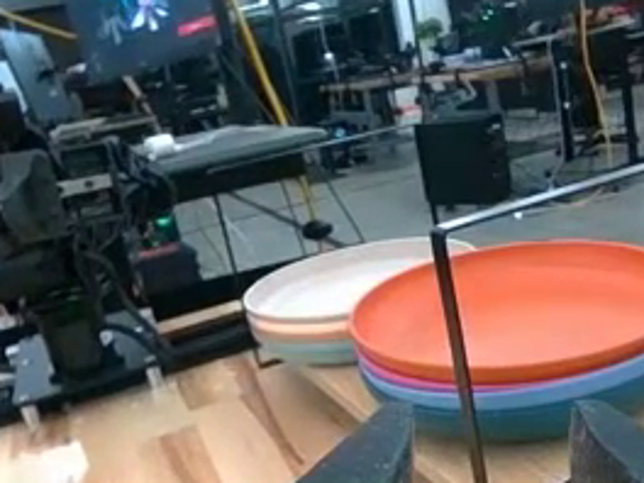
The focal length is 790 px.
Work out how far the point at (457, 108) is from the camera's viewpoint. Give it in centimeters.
About 492.8 cm
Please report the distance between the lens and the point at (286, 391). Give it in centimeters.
About 65.3 cm
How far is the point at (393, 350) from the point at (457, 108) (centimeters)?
About 464.0 cm
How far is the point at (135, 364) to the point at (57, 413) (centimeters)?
About 7.7 cm
